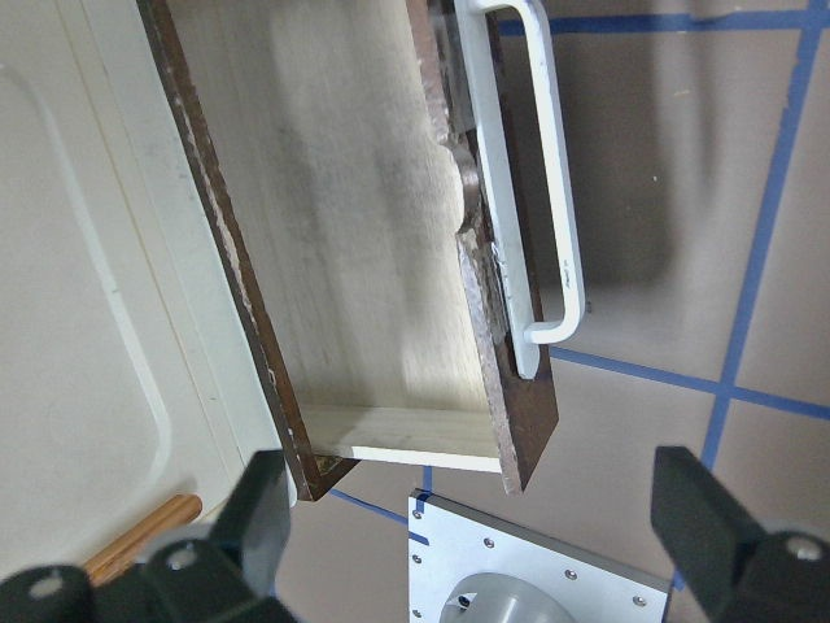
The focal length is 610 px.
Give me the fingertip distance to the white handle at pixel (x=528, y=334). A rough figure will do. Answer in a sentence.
I estimate 0.15 meters.

